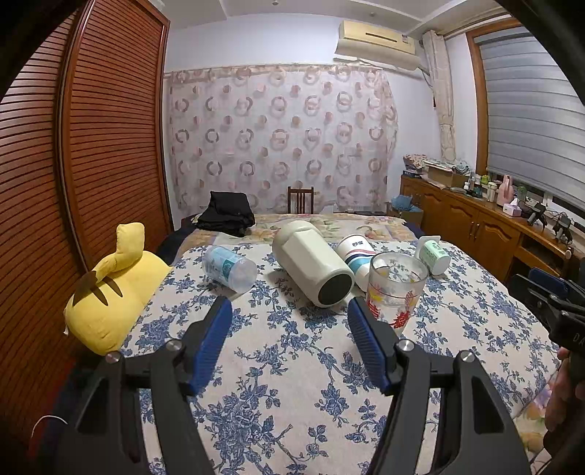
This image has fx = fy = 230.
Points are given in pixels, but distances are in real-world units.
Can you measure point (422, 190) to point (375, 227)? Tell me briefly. My estimate is 0.92 m.
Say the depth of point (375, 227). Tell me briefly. It's roughly 1.30 m from the lens.
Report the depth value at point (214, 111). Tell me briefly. Depth: 1.75 m.
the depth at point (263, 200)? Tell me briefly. Close to 2.14 m.
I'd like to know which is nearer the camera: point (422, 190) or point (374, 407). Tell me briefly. It's point (374, 407).
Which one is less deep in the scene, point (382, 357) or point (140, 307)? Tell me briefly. It's point (382, 357).
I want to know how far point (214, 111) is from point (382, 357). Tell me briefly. Roughly 2.23 m in a straight line.
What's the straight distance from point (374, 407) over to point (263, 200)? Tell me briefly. Somewhere around 2.08 m.
